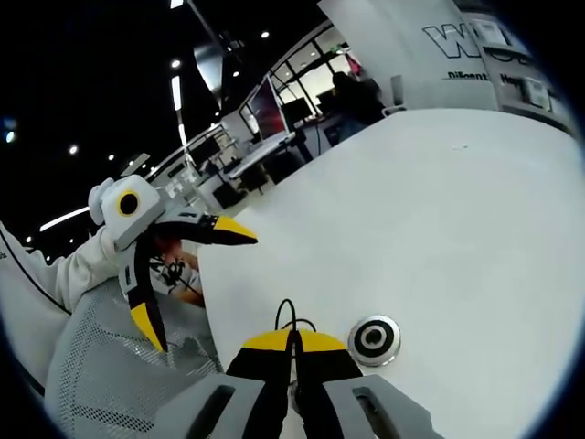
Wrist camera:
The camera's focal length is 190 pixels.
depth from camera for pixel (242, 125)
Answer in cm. Estimated at 429.6 cm.
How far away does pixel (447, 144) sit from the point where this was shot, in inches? Its depth is about 12.0 in.
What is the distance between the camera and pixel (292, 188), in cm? Around 49.7 cm.
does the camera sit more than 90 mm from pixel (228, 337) Yes.
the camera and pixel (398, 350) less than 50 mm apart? No.
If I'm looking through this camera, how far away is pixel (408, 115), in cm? Looks like 61.7 cm.
